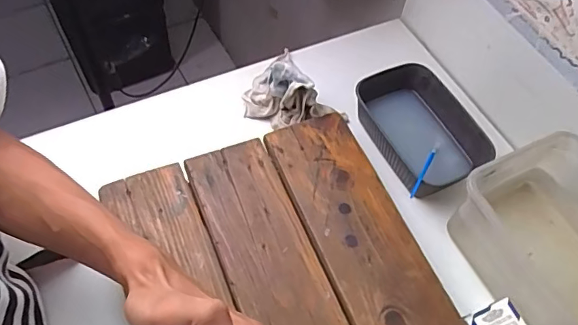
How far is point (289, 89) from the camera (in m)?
0.569
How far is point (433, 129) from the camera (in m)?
0.572
